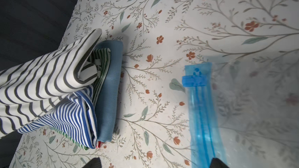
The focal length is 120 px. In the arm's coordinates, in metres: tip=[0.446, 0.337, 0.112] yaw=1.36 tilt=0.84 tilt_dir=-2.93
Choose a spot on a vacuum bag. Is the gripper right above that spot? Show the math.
Vacuum bag: pixel (267, 122)
Going straight down, the gripper lands at: (184, 151)
Gap right in the image ≈ 0.106 m
Gap up in the image ≈ 0.037 m
Image right, in the arm's axes = (cos(yaw), sin(yaw)) = (cos(1.36), sin(1.36)) = (0.209, 0.978)
Image up, in the arm's axes = (-sin(yaw), cos(yaw)) = (-0.978, 0.209)
Move = gap right × image right + gap up × image up = 0.106 × (0.209, 0.978) + 0.037 × (-0.978, 0.209) = (-0.014, 0.111) m
Goal = tip + move = (0.446, 0.337) + (-0.014, 0.111) = (0.432, 0.448) m
Length of the move = √((-0.014)² + 0.111²) = 0.112 m
Lined up (within 0.02 m)? 0.112 ≥ 0.02, so no
